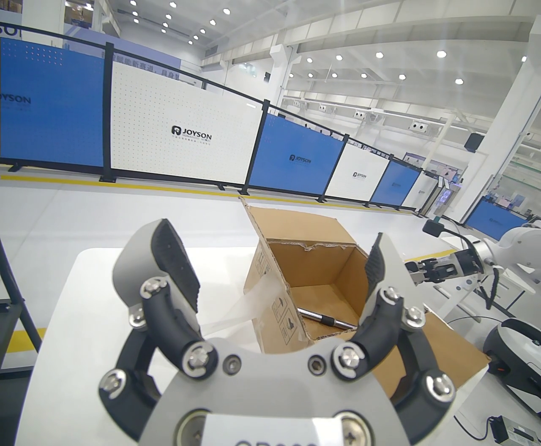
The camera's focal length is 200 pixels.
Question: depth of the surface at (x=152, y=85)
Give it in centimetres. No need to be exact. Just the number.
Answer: 176

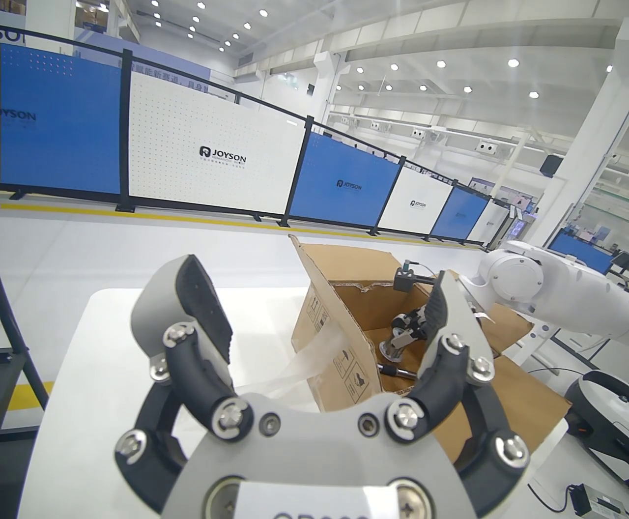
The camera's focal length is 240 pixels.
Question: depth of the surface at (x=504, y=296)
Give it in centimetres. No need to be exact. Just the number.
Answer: 37

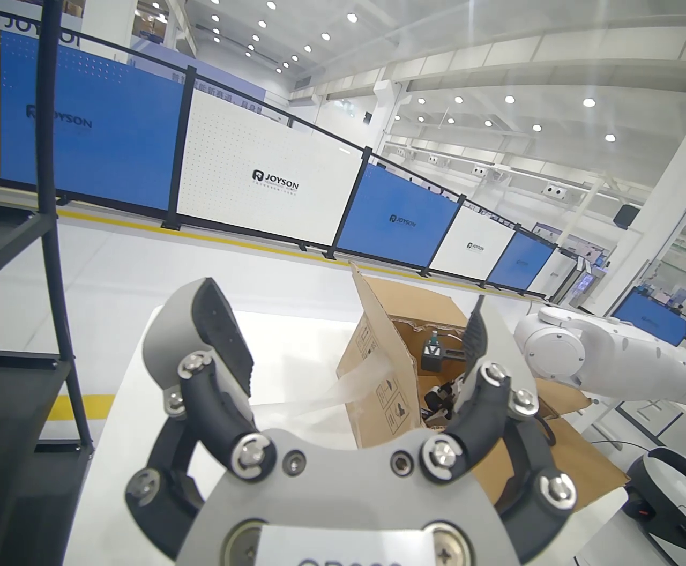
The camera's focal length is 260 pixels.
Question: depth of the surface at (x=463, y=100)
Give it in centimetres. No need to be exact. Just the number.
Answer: 677

